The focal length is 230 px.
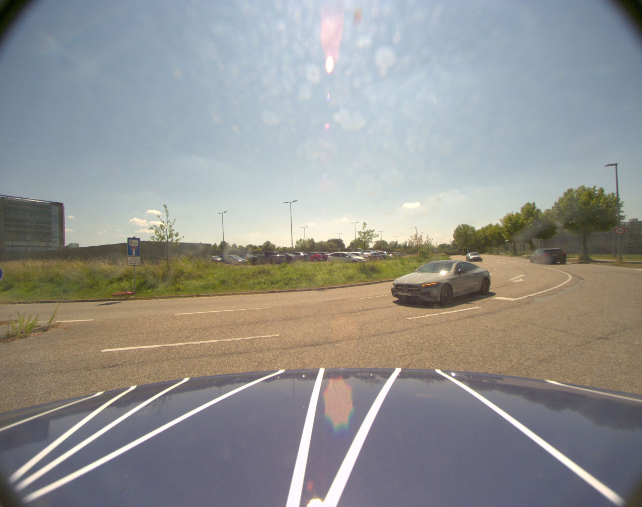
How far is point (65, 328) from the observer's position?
21.3 feet

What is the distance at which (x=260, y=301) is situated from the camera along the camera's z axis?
10.3 meters

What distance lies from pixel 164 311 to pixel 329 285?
8060 millimetres

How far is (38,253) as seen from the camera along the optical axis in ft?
93.2

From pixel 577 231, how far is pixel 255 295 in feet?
110

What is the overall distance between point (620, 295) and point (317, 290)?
480 inches

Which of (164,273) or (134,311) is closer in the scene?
(134,311)

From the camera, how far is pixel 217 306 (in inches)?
361

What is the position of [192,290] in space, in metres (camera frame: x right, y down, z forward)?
(-7.02, 1.84, 12.19)

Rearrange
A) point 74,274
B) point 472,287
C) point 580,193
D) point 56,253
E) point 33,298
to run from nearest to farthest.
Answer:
1. point 472,287
2. point 33,298
3. point 74,274
4. point 580,193
5. point 56,253

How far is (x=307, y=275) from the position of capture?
14.9 metres

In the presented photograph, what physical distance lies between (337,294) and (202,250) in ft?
48.3

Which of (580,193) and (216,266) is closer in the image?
(216,266)

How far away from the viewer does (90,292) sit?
1192cm

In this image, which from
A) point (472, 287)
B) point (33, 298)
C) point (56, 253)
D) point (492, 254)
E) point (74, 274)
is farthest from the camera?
point (492, 254)

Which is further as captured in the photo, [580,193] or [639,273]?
[580,193]

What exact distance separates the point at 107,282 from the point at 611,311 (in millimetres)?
21962

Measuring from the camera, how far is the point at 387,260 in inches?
1093

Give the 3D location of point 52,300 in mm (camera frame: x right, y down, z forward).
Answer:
(-13093, 2171, 10947)

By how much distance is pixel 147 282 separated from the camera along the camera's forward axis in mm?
12759

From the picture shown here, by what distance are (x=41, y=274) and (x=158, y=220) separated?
8.55 metres

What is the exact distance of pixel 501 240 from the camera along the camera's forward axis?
60.3 m

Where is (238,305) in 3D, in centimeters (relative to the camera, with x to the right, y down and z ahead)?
(-350, 205, 943)
